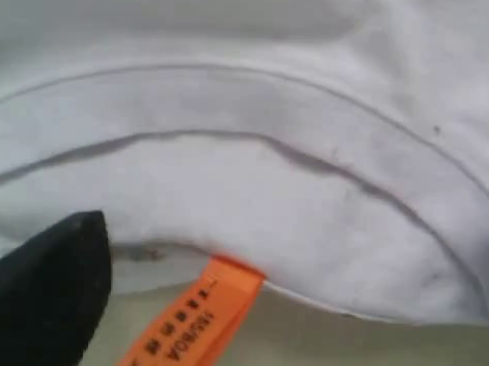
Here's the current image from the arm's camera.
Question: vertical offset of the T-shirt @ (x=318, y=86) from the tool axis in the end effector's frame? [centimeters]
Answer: up by 3.0 cm

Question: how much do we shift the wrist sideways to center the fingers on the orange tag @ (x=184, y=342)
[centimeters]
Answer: left by 2.7 cm

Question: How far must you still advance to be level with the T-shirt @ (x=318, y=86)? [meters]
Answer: approximately 0.028 m

